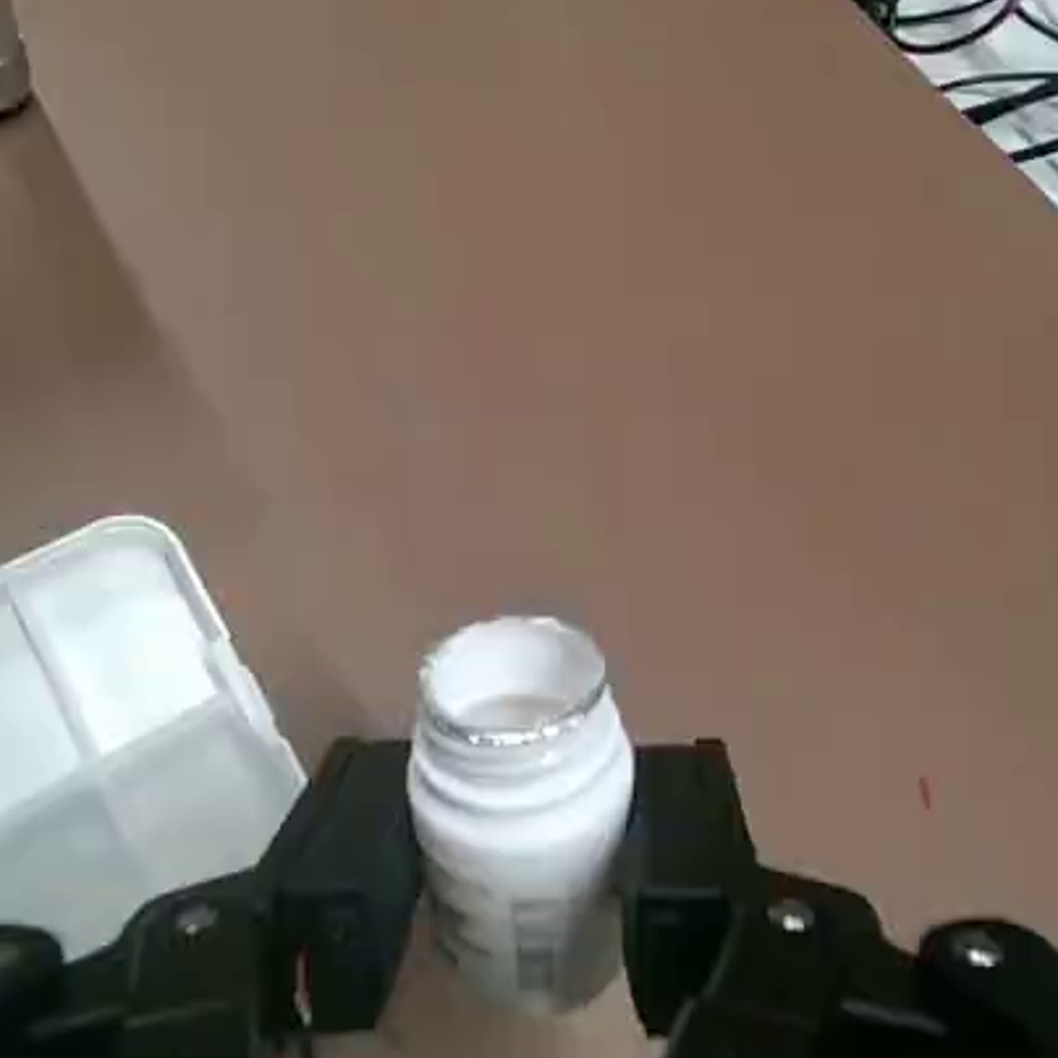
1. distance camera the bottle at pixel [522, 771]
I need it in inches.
5 in
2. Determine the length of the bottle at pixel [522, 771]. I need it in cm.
5 cm
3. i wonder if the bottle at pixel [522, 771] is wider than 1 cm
yes
